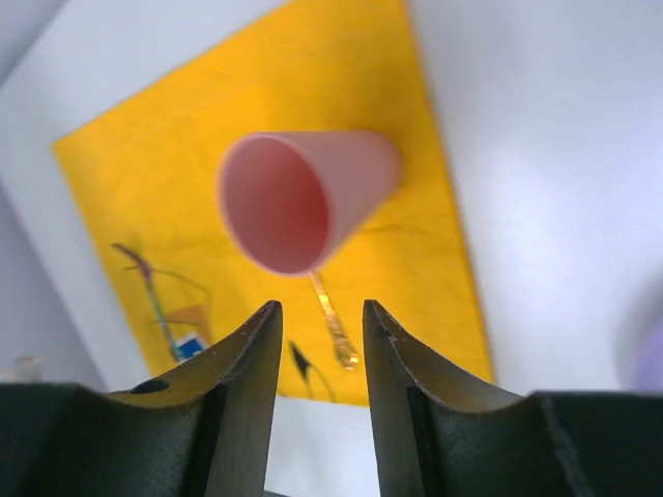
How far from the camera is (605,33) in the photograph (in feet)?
0.756

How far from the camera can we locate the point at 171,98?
1.384 ft

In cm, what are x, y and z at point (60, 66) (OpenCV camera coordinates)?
(-34.2, -23.4, 50.6)

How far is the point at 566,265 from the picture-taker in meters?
0.285

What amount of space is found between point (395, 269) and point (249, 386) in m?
0.280

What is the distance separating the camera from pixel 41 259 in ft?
2.435

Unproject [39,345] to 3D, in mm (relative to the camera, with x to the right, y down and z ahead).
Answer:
(-566, 181, 778)

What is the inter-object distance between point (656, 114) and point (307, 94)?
0.789 feet

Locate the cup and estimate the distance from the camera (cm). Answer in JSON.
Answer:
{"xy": [306, 197], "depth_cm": 29.7}

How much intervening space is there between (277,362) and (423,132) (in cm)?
22.6

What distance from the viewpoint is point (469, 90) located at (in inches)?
10.90

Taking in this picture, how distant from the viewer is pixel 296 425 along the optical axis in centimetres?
51.5

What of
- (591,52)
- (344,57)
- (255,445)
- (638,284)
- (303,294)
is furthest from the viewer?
(303,294)

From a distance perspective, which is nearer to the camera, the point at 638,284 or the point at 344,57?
the point at 638,284

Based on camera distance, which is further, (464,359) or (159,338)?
(159,338)

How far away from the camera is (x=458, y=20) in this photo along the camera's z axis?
0.266 metres

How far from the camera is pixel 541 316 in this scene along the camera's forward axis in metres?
0.306

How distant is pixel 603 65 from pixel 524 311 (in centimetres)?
17.3
